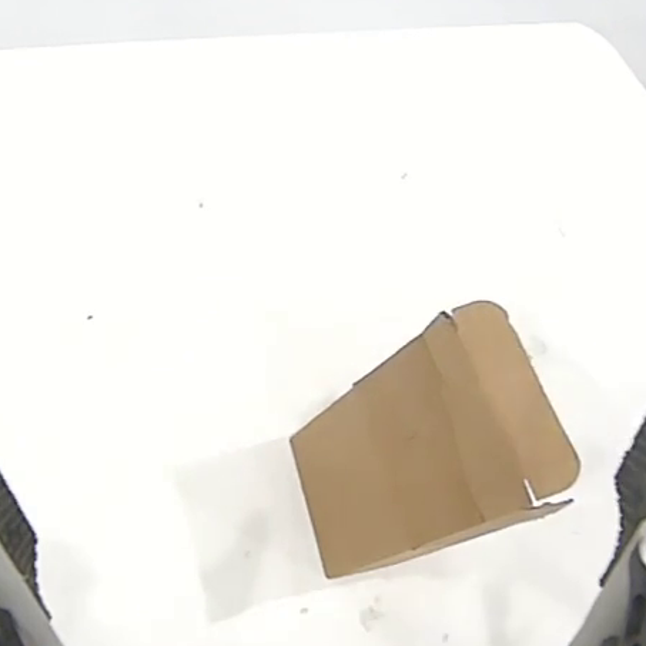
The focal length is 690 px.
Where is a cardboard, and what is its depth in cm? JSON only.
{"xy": [451, 445], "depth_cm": 27.2}
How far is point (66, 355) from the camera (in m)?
0.354
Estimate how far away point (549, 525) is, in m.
0.443
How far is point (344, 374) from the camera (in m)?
0.427
